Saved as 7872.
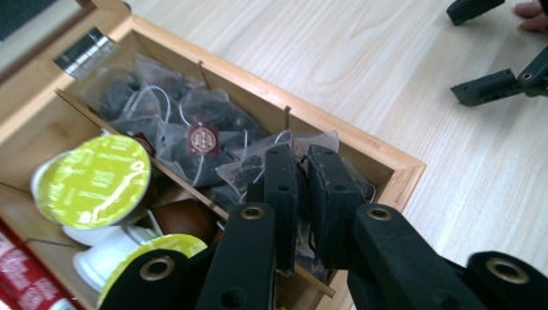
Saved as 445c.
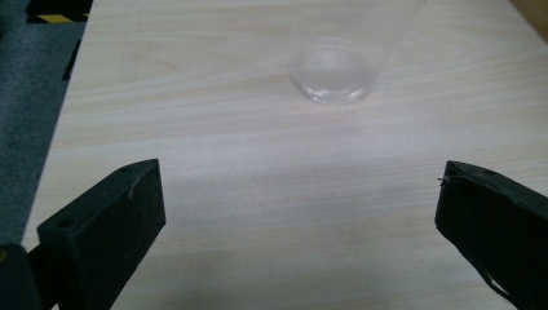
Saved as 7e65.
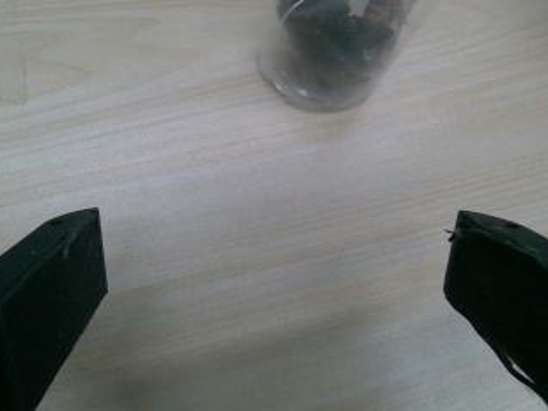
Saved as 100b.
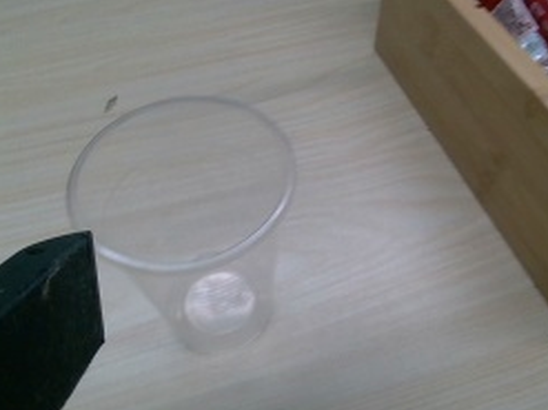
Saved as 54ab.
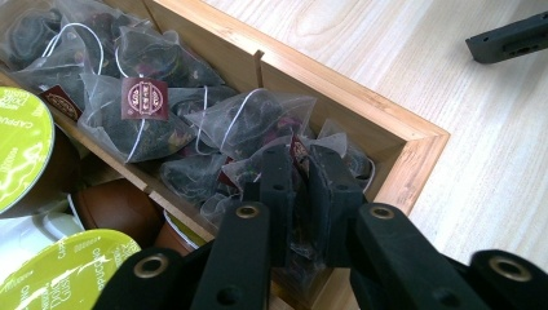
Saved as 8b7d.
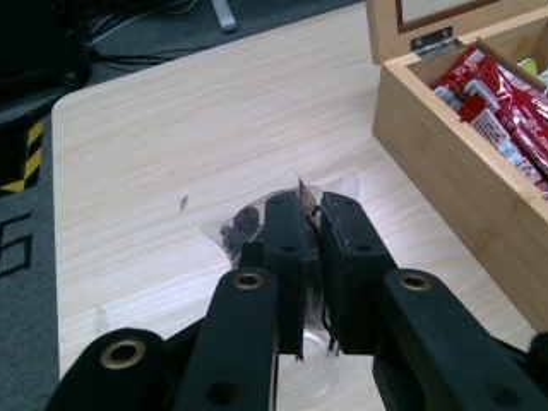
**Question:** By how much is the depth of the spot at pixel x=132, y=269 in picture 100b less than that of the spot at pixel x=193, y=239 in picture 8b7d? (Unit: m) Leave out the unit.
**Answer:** 0.161

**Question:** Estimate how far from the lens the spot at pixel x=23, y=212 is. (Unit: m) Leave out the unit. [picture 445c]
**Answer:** 0.742

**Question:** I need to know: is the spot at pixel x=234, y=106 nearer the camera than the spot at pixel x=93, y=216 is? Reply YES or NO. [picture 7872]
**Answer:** NO

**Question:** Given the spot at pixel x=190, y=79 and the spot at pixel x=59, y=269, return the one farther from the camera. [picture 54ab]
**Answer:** spot at pixel x=190, y=79

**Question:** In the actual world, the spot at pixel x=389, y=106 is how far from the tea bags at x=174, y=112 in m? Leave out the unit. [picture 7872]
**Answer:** 0.179

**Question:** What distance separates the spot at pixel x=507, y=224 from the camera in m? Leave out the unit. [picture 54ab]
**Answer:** 0.163

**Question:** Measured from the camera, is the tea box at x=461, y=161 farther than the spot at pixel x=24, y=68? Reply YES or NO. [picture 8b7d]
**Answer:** NO

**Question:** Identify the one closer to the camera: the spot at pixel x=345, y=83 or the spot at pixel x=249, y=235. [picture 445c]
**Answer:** spot at pixel x=249, y=235

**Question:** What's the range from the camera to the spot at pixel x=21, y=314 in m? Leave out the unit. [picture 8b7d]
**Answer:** 0.960

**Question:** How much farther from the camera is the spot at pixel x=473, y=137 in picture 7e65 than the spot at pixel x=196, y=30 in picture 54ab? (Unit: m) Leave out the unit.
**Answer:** 0.022

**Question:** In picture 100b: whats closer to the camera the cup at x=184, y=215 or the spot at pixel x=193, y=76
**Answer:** cup at x=184, y=215

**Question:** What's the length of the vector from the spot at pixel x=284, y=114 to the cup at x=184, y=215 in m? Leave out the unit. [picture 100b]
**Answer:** 0.132

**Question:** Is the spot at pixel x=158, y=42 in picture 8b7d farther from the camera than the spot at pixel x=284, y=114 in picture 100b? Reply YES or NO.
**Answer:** YES

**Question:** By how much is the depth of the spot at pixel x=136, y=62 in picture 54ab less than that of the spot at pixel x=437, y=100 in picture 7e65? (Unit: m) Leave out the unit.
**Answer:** 0.022

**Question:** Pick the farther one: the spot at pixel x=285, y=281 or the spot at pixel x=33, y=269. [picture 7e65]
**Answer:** spot at pixel x=285, y=281

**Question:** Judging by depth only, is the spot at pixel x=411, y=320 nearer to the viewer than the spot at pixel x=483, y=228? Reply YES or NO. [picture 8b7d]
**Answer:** YES

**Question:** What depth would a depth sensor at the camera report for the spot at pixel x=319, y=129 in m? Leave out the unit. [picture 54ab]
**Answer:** 0.117

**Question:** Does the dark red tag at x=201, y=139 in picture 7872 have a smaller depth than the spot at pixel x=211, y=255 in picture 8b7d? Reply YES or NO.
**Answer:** YES

